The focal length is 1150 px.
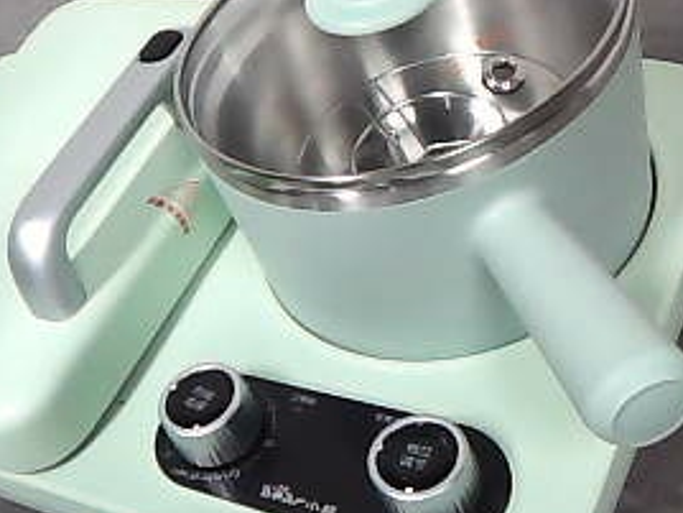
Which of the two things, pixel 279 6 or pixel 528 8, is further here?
pixel 279 6

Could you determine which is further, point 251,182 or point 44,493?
point 44,493

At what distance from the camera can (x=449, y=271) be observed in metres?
0.38

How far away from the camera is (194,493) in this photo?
400 mm

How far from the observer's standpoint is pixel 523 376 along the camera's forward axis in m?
0.40

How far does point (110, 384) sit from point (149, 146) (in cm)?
9.7

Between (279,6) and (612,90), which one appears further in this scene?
(279,6)

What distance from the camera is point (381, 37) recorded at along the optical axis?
38.1cm

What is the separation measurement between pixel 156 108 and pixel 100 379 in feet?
0.38

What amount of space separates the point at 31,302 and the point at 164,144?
84 millimetres

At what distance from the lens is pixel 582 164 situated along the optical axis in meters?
0.37

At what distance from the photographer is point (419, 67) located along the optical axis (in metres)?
0.38

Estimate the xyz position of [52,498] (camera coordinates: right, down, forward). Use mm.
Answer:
(-109, 92, 426)

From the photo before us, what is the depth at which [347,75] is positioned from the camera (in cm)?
39.9

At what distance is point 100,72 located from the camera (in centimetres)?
53.6

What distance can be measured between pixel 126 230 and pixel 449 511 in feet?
0.57

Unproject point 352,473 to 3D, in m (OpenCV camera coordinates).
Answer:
(0.004, 0.073, 0.386)

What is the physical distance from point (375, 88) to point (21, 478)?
19.8 centimetres

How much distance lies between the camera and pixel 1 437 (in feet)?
1.36

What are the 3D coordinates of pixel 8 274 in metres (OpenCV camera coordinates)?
(-0.135, 0.007, 0.457)

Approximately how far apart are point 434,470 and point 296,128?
135mm
